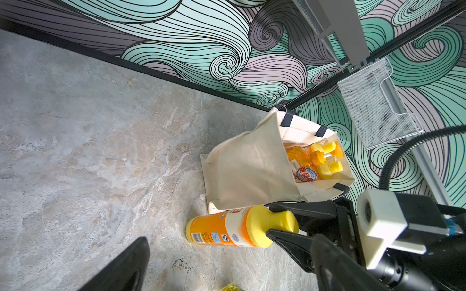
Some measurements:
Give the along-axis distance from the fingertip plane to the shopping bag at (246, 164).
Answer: 209 mm
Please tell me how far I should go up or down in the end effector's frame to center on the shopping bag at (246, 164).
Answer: 82 mm down
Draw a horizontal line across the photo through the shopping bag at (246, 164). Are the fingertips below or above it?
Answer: below
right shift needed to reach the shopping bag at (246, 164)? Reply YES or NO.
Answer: YES
